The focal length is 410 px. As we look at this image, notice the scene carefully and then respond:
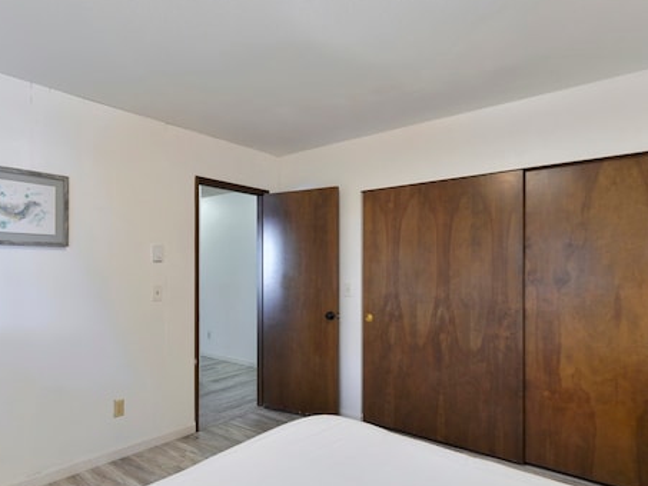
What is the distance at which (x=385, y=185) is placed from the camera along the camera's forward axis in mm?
3255

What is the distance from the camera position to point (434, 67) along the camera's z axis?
227cm

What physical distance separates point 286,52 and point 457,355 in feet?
7.07

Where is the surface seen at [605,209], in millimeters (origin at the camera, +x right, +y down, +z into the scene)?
(1594, -181, 2328)

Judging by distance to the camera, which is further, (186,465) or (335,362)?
(335,362)

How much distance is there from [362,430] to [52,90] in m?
2.59

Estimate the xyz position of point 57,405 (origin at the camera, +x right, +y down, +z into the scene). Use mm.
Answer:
(-1608, 987, 2374)

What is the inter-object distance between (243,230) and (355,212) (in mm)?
2451

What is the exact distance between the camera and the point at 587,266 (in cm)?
236

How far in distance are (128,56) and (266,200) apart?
1817 millimetres

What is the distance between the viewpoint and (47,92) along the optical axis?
2473 mm

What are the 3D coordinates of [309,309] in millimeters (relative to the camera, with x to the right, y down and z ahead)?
(-123, 584, 3470)

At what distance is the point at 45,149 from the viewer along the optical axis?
245cm

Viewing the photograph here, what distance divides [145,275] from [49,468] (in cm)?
130

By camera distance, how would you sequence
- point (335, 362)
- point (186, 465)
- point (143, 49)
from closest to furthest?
1. point (143, 49)
2. point (186, 465)
3. point (335, 362)

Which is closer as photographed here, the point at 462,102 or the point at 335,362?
the point at 462,102

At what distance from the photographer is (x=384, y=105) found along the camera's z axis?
109 inches

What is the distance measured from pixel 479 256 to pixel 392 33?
1.51 m

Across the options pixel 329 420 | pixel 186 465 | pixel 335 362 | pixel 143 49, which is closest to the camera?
pixel 329 420

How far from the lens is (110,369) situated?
2.64 meters

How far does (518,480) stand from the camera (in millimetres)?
1211

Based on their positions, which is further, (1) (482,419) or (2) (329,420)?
(1) (482,419)

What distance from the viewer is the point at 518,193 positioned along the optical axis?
262cm
